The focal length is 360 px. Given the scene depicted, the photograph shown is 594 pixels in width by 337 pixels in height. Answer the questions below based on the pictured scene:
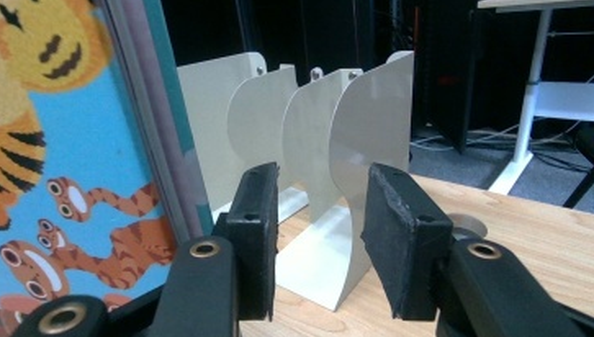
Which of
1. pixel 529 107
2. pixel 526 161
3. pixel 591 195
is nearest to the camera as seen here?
pixel 591 195

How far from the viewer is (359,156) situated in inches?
9.73

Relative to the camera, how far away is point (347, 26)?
54.77 inches

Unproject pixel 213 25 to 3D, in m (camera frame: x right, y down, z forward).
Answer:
(-0.352, -0.600, 1.496)

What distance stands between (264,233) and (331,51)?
59.45 inches

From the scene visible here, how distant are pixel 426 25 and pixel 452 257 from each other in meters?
2.089

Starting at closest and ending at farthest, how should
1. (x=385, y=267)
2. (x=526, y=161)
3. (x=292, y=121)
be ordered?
(x=385, y=267) → (x=292, y=121) → (x=526, y=161)

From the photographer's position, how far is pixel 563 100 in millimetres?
1504

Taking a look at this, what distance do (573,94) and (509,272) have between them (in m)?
1.826

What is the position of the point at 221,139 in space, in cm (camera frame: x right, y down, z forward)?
(-8.8, -3.3, 41.5)

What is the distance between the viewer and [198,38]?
1.444m

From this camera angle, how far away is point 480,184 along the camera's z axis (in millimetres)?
1554

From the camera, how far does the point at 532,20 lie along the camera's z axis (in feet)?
5.209

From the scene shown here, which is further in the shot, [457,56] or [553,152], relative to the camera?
[553,152]

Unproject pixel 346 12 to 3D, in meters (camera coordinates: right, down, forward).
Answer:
(0.184, -0.591, 1.365)

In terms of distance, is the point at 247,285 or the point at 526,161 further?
the point at 526,161

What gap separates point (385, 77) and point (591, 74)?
184.0 cm

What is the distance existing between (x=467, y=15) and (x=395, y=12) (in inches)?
25.08

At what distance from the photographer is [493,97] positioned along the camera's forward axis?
5.891 ft

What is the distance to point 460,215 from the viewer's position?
1.220ft

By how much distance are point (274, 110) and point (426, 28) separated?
5.985 ft

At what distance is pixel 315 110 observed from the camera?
0.321m

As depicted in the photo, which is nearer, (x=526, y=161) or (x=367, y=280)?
(x=367, y=280)
